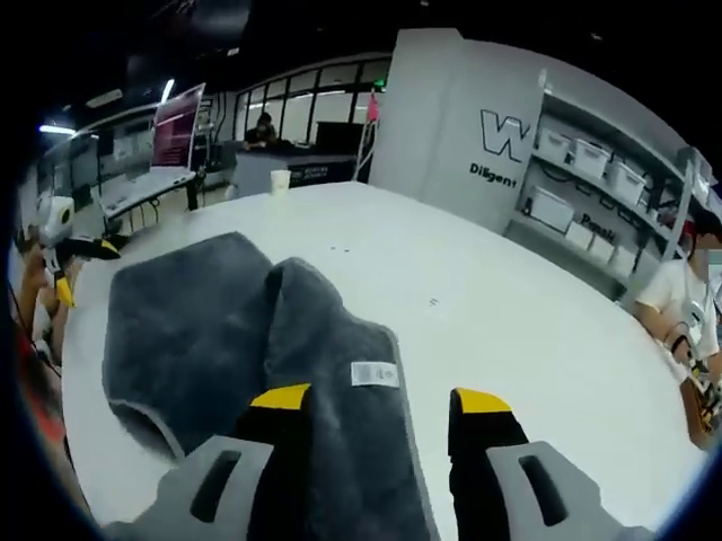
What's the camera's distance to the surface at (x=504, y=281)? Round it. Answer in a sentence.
In camera coordinates, the surface at (x=504, y=281) has a depth of 50 centimetres.
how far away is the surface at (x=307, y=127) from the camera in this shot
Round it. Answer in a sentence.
The distance between the lens and the surface at (x=307, y=127) is 373 centimetres.
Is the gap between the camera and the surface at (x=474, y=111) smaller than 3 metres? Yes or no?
Yes
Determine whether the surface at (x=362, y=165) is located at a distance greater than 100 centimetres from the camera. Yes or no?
Yes
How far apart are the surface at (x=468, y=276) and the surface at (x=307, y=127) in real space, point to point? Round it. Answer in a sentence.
The direct distance between the surface at (x=468, y=276) and the surface at (x=307, y=127) works out to 458 centimetres.
